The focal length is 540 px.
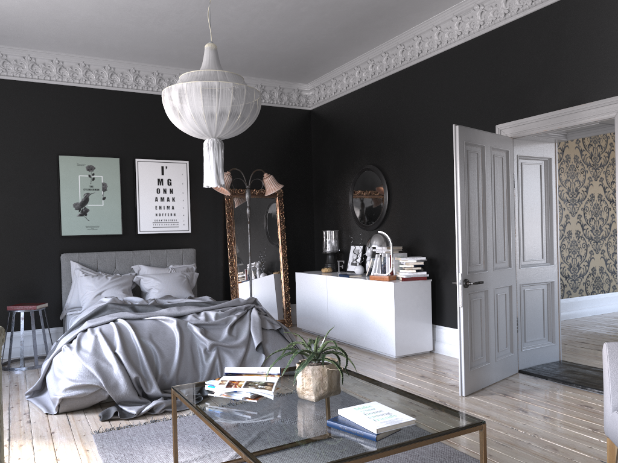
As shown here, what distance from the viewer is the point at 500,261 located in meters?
5.16

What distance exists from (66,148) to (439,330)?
17.5 ft

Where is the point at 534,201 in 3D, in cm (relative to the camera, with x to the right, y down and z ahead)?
(237, -43, 563)

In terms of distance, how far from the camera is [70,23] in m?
6.01

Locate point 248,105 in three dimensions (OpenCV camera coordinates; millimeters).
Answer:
(-458, -1046, 4081)

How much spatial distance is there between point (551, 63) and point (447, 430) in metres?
3.93

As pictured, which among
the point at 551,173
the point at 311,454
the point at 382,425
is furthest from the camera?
the point at 551,173

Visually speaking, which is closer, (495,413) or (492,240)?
(495,413)

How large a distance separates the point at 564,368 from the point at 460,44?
363 cm

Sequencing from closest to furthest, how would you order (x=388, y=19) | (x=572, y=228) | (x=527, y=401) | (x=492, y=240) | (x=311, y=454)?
(x=311, y=454)
(x=527, y=401)
(x=492, y=240)
(x=388, y=19)
(x=572, y=228)

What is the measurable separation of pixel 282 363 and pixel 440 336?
208cm

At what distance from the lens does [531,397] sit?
460 cm

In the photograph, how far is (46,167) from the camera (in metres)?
6.97

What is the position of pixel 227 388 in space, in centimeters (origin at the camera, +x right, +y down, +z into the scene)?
(-43, 78, 283)

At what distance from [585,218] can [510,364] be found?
179 inches

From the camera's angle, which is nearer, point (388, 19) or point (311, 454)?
point (311, 454)

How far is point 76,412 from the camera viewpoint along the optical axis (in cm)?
454

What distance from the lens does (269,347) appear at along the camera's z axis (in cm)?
536

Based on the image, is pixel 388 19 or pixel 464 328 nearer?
pixel 464 328

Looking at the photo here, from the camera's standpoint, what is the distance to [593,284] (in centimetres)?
882

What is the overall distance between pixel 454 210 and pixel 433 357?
1.70m

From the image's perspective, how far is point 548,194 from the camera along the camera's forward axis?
225 inches

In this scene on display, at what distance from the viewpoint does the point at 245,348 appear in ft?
17.1
